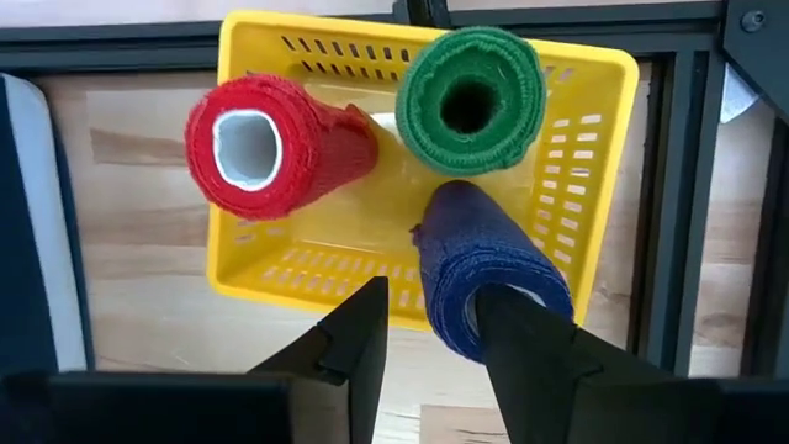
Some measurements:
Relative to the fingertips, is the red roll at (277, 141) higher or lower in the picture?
In the picture, the red roll at (277, 141) appears higher than the fingertips.
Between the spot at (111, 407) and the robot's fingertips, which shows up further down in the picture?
In the picture, the spot at (111, 407) appears further down.
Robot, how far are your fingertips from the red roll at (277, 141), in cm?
Close to 5.8 centimeters.
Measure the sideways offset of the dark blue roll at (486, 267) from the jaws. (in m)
Best guess: 0.011 meters right.
